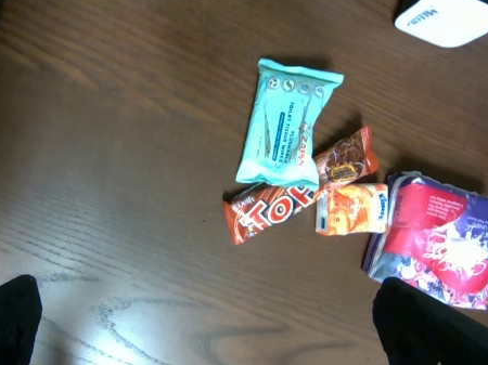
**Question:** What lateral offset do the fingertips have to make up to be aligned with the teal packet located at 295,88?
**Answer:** right: 8.9cm

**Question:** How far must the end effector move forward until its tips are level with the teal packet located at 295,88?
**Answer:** roughly 27.7cm

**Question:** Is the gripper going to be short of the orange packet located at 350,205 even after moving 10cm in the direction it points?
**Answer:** yes

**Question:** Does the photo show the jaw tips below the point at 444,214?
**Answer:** yes

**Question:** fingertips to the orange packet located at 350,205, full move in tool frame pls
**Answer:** right: 15.4cm, down: 12.3cm and forward: 24.8cm

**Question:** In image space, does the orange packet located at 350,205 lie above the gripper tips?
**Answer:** yes

